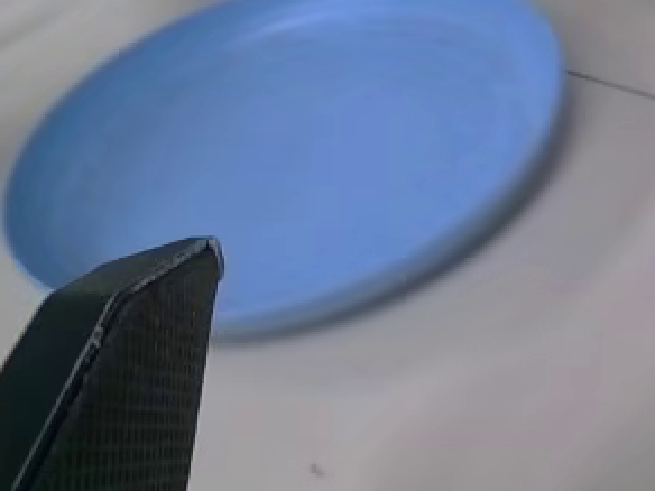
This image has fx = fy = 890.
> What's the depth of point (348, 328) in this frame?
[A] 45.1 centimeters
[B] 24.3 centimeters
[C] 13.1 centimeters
[B]
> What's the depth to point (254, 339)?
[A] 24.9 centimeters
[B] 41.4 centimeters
[A]
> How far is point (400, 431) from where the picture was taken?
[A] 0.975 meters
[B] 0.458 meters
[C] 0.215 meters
[C]
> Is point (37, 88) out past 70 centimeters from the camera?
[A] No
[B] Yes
[A]
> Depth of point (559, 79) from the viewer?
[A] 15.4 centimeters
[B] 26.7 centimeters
[B]
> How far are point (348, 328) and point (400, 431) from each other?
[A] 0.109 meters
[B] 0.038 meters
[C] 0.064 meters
[B]
